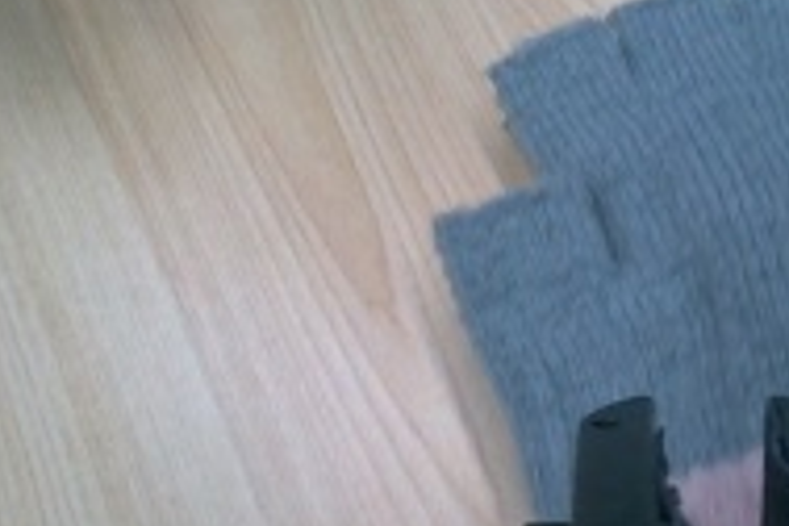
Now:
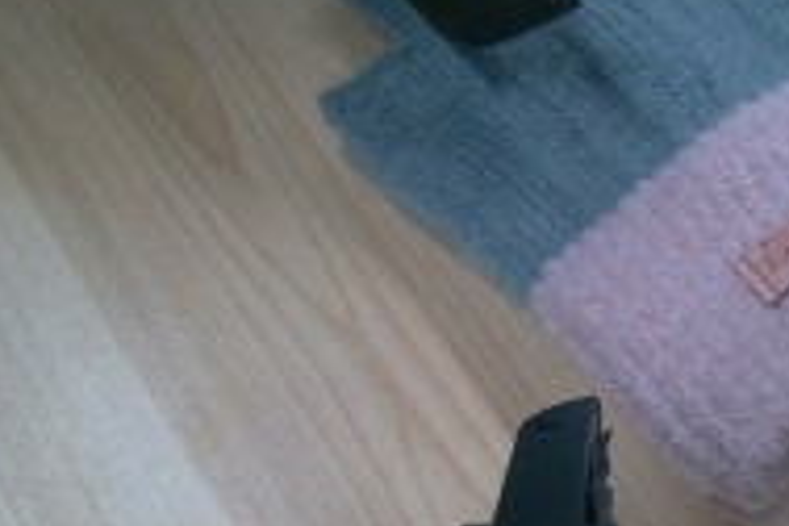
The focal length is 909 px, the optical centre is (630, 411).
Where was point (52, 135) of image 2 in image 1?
[209, 254]
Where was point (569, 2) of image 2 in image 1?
moved
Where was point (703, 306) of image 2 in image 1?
out of view
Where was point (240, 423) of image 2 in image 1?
out of view
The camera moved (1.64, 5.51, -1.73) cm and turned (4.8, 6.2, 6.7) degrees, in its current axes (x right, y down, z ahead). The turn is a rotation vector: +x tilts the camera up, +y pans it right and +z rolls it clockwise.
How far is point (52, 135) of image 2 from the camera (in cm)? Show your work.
In image 1: (209, 254)
Lens distortion: small
With the camera's turn undone = (209, 254) rotated by (-4.8, -6.2, -6.7) degrees = (75, 383)
Disparity in y = 383 − 135 = 248 px
Pixels from centre = 383 − 411 = -28 px
Depth = (focal length × move down − pixels from centre × move ahead) ÷ disparity = (909 × 5.51 − (-28) × (-1.73)) ÷ 248 = (5008.59 − 48.44) ÷ 248 = 4960.15 ÷ 248 = 20.0 cm
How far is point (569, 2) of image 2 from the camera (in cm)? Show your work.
In image 1: it moved, so can't triangulate
Depth ≈ 14.2 cm
